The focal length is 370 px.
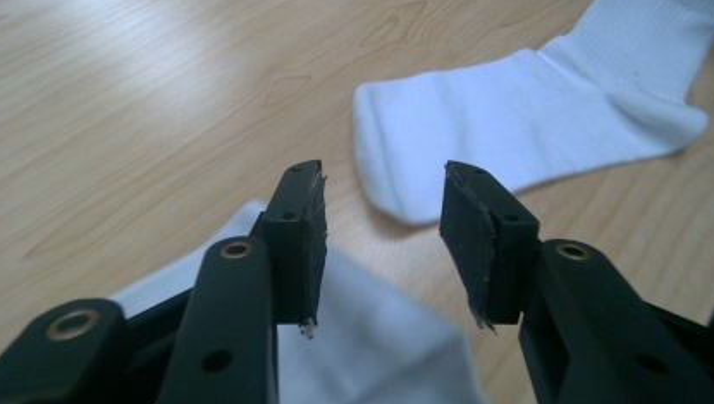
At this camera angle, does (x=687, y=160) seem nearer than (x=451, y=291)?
No

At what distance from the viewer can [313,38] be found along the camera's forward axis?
223 mm

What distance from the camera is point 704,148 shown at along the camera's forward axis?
7.41 inches

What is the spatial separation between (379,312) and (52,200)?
0.512 feet

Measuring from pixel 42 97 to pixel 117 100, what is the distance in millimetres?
41

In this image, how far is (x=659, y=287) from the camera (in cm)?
15.4

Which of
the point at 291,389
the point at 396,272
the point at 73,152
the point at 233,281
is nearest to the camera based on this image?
the point at 233,281

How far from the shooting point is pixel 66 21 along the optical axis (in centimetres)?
22.8

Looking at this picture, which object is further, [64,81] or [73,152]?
[64,81]

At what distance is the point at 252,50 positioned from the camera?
0.22 m

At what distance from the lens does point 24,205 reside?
169 millimetres

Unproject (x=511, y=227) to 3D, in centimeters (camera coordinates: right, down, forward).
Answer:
(3.2, 0.5, 7.7)

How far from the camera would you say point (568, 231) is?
16.6cm

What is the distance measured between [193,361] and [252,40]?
21.1cm

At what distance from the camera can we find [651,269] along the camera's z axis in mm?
158

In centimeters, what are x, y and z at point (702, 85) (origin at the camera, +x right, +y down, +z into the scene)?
(19.7, -6.7, 20.9)

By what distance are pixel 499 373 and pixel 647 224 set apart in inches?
3.95

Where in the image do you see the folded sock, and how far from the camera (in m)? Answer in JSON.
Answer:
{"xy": [374, 339], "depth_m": 0.144}
